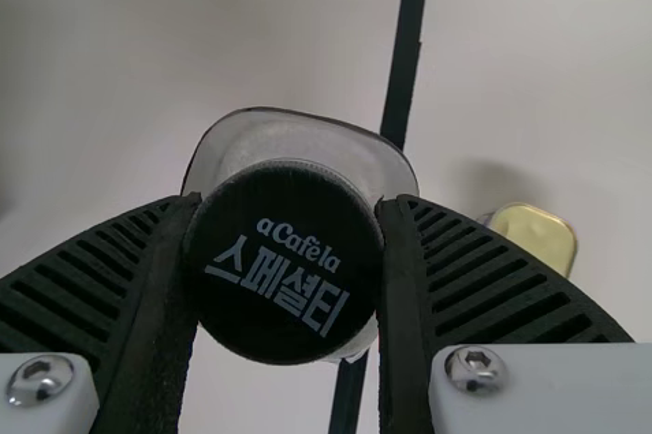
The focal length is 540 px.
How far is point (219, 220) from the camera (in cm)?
9.9
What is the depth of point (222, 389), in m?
0.343
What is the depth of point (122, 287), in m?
0.087
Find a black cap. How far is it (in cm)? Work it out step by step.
Position in the image: (283, 243)
Opposite edges: (282, 161), (282, 363)
Size in pixels = 363 − 161 = 202 px
Real size ≈ 3.8 cm
Distance from the camera = focal length × real size / size in pixels = 540 × 3.8 / 202 = 10.2 cm
